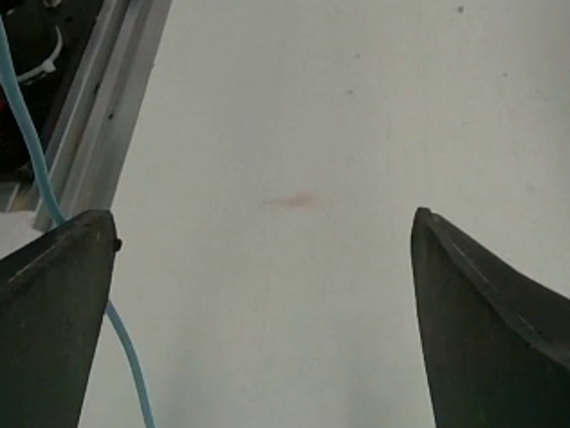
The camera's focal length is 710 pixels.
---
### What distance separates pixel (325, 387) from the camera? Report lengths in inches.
That's 12.4 inches.

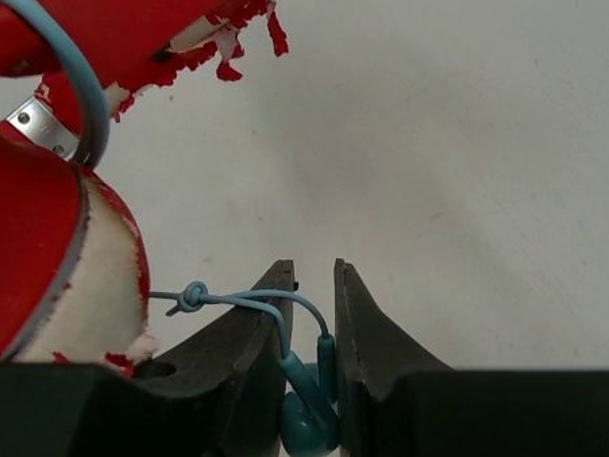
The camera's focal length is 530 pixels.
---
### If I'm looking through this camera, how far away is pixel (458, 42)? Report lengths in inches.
Depth: 17.8 inches.

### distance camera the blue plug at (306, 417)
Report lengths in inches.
The blue plug at (306, 417) sits about 4.5 inches away.

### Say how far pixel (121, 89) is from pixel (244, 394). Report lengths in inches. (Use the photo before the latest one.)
~9.8 inches

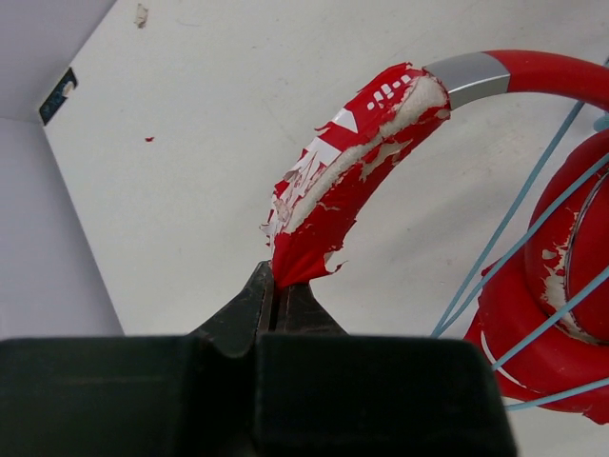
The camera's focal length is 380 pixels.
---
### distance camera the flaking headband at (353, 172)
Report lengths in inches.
It's about 3.8 inches away.

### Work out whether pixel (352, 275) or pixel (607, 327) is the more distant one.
I think pixel (352, 275).

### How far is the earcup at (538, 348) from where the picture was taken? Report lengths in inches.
5.9 inches from the camera.

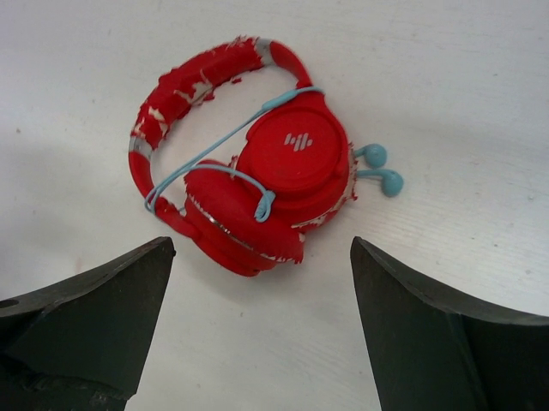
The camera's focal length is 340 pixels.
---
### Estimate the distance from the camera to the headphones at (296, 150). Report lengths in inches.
Around 8.1 inches.

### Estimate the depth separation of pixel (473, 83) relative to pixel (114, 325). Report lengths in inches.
I'd say 5.8 inches.

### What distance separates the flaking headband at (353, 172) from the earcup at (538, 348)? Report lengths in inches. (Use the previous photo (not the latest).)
Roughly 4.6 inches.

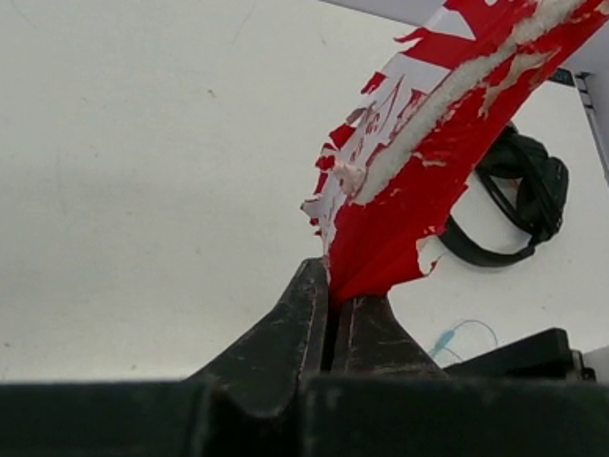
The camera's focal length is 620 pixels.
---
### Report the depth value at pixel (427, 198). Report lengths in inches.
Its depth is about 4.3 inches.

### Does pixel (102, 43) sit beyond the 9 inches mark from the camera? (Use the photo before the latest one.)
yes

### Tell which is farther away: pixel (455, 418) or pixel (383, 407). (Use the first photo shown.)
Pixel (383, 407) is more distant.

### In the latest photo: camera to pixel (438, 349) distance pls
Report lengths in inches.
Approximately 25.4 inches.

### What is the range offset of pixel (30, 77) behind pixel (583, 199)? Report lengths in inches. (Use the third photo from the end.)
It's 16.6 inches farther away.

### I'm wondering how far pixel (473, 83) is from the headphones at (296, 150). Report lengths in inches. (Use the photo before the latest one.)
My estimate is 5.8 inches.

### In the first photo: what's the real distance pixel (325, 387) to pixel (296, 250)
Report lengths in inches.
roughly 3.0 inches

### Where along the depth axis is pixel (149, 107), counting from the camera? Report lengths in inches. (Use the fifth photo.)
Around 24.7 inches.

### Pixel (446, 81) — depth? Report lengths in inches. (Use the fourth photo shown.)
About 9.8 inches.

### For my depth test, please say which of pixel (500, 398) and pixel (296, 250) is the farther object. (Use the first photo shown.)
Pixel (296, 250) is the more distant one.

